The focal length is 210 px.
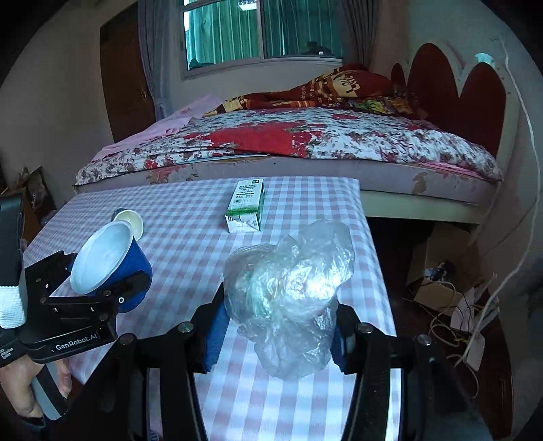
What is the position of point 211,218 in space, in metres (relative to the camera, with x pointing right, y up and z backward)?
(-0.120, 0.030, -0.392)

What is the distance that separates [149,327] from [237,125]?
730 mm

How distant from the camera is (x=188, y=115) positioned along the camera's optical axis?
123.1 centimetres

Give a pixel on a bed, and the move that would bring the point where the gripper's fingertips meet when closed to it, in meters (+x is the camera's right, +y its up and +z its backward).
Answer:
(305, 142), offset (0.087, 0.285, -0.395)

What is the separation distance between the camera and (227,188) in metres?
0.48

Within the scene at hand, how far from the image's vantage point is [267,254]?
0.10 meters

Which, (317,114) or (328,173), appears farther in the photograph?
(317,114)

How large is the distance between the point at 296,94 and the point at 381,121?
75.4 cm

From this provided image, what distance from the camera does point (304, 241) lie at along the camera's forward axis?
0.10 meters

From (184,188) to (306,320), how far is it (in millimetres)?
524

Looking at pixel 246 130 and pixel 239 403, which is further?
pixel 246 130

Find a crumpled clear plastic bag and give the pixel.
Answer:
(288, 285)

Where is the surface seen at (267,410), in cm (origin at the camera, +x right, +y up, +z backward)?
(-0.5, -16.4, -14.2)

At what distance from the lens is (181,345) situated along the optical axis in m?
0.06

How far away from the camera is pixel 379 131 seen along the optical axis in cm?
53.9

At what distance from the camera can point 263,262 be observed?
0.09m

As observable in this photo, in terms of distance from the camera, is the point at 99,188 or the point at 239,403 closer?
the point at 239,403

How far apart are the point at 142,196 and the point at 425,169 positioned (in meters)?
0.84

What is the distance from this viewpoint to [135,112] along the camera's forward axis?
5.544 feet
